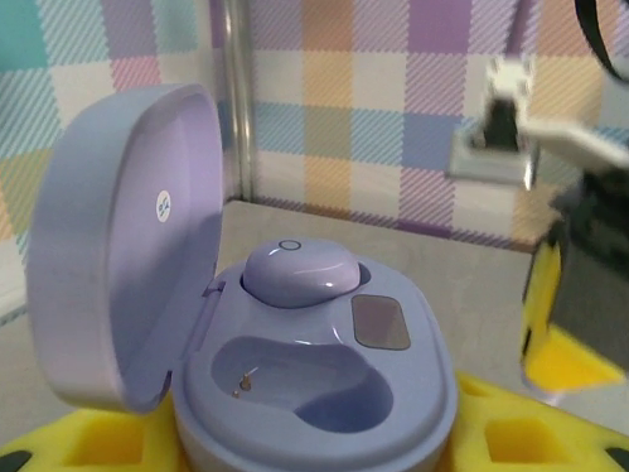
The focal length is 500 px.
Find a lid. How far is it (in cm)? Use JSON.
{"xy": [130, 202], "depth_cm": 6.8}
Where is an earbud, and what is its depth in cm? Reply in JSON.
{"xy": [289, 273], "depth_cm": 8.4}
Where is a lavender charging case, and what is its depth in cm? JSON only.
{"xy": [359, 414], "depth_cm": 6.6}
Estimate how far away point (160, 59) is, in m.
0.717
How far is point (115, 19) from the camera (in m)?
0.635
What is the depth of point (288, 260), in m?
0.086
